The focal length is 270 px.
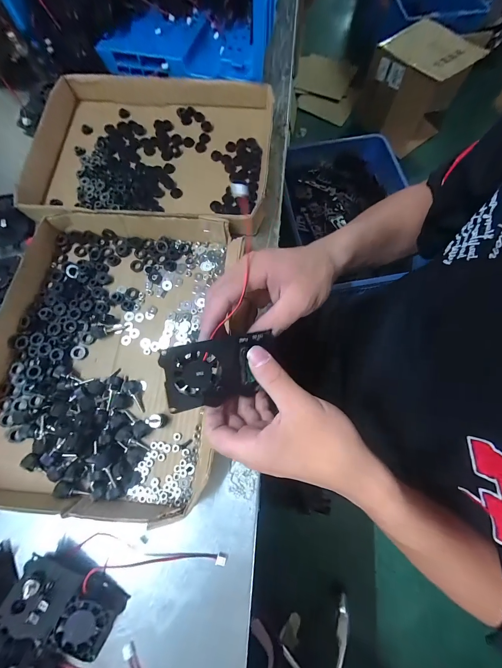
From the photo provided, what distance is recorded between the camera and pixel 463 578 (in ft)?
0.712

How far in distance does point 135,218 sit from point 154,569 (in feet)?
1.206

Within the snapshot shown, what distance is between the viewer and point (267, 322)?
23.8 centimetres

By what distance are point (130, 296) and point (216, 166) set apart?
22.2cm

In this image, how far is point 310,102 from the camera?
4.713ft

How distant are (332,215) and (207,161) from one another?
2.306ft

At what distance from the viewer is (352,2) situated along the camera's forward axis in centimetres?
162.8

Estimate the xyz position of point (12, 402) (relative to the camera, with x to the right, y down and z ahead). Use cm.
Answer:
(-25.0, 7.2, 28.2)

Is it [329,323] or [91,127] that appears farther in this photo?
[91,127]

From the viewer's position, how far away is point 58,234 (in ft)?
1.110

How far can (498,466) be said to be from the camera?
187 millimetres

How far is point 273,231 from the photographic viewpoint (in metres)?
0.359

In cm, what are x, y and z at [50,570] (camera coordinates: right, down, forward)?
(-17.6, 20.8, 23.7)

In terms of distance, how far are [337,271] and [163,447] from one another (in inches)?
9.70

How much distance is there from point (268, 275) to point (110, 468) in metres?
0.230

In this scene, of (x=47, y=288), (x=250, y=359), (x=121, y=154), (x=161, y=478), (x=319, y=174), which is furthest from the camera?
(x=319, y=174)

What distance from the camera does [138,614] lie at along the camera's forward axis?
0.239 metres

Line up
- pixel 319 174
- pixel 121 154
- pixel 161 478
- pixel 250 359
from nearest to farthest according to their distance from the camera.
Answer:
pixel 250 359 < pixel 161 478 < pixel 121 154 < pixel 319 174

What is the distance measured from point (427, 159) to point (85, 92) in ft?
4.710

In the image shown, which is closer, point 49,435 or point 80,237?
point 49,435

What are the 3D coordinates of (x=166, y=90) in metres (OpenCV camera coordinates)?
(-0.124, -0.360, 0.397)

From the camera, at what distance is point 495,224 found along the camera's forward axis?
19.8cm
